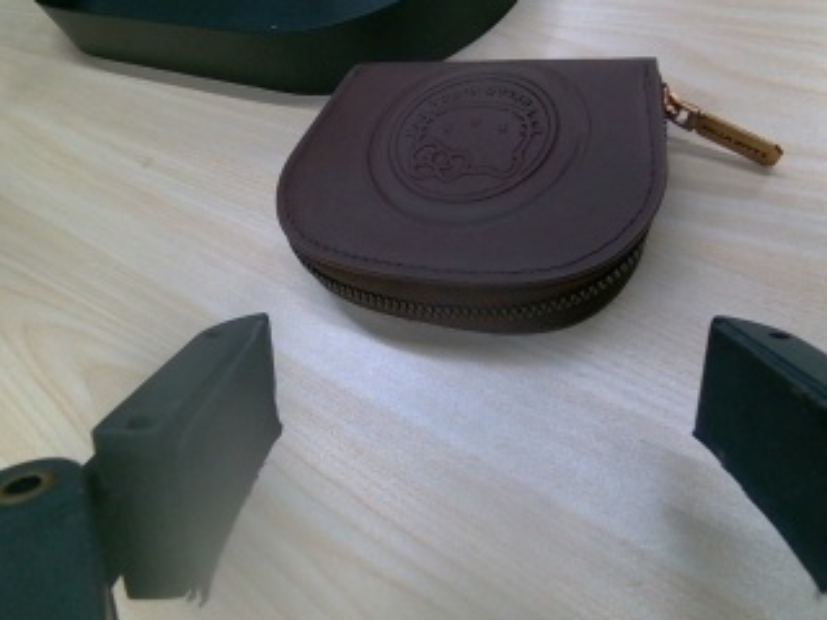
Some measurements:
To fit around the small brown leather zip pouch located at 471,187, the fingers should spread 104 millimeters.
